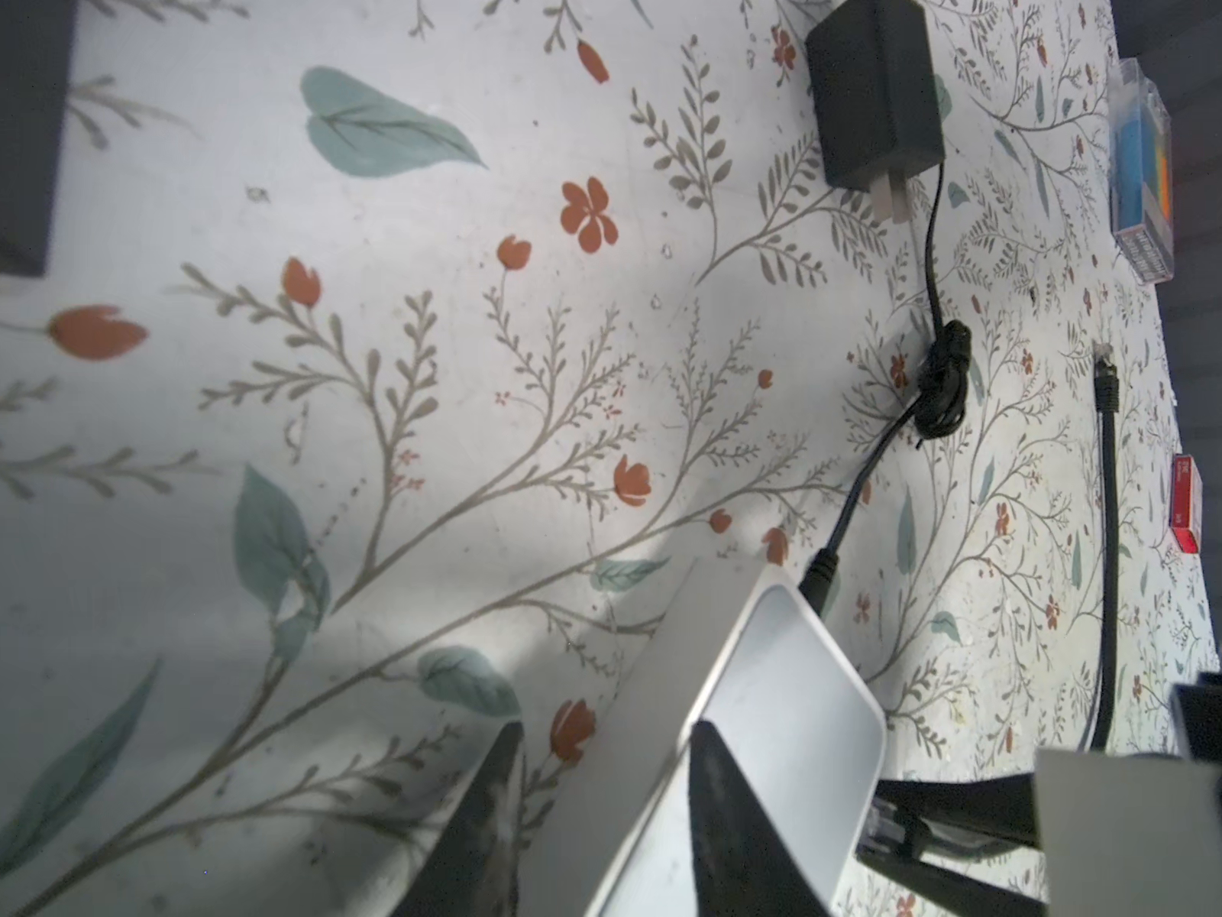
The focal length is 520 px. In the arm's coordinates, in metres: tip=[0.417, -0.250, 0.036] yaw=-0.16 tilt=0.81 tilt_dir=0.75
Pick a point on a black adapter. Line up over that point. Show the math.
Black adapter: pixel (868, 49)
Going straight down, the gripper lands at: (554, 725)
Error right in the picture ~ 0.094 m
Error up in the picture ~ 0.180 m
Picture right, in the arm's axes = (cos(yaw), sin(yaw)) = (cos(-0.16), sin(-0.16)) = (0.987, -0.159)
Picture up, in the arm's axes = (-sin(yaw), cos(yaw)) = (0.159, 0.987)
Move = error right * picture right + error up * picture up = 0.094 * (0.987, -0.159) + 0.180 * (0.159, 0.987) = (0.121, 0.163) m
Goal = tip + move = (0.417, -0.250) + (0.121, 0.163) = (0.538, -0.087) m
Length of the move = sqrt(0.121**2 + 0.163**2) = 0.203 m
Lined up already (within 0.02 m)? 0.203 >= 0.02, so no
